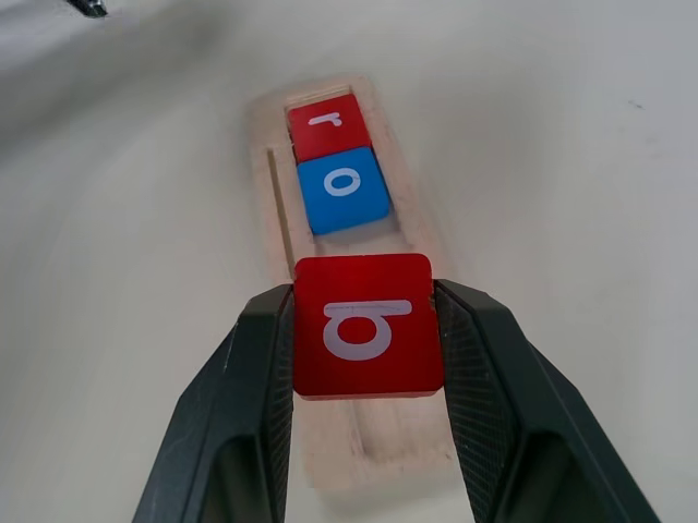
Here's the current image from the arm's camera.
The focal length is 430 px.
The estimated depth of pixel (483, 333) from the camera is 3 inches.
Between pixel (320, 51) and pixel (292, 257), the lens is nearest to pixel (292, 257).
Between pixel (348, 77) and pixel (335, 333), the one that lies farther from the camera is pixel (348, 77).
The camera sees pixel (443, 347) at a depth of 4 inches.
The estimated distance from pixel (483, 333) to pixel (292, 257) is 4 inches.
